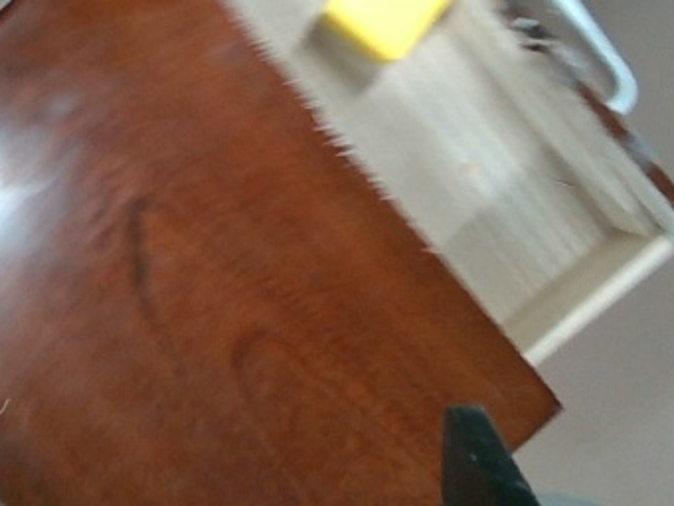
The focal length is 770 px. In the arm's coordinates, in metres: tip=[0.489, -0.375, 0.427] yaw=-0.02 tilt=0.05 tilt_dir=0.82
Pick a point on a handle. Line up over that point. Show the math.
Handle: pixel (617, 78)
Where the gripper would land: (230, 258)
Offset right in the image ≈ 0.227 m
Offset up in the image ≈ 0.090 m
Image right, in the arm's axes = (cos(yaw), sin(yaw)) = (cos(-0.02), sin(-0.02)) = (1.000, -0.020)
Image up, in the arm's axes = (-sin(yaw), cos(yaw)) = (0.020, 1.000)
Move = offset right × image right + offset up × image up = 0.227 × (1.000, -0.020) + 0.090 × (0.020, 1.000) = (0.229, 0.085) m
Target = tip + move = (0.489, -0.375) + (0.229, 0.085) = (0.718, -0.290) m
Length of the move = √(0.229² + 0.085²) = 0.244 m
Already lined up (within 0.02 m)? 0.244 ≥ 0.02, so no
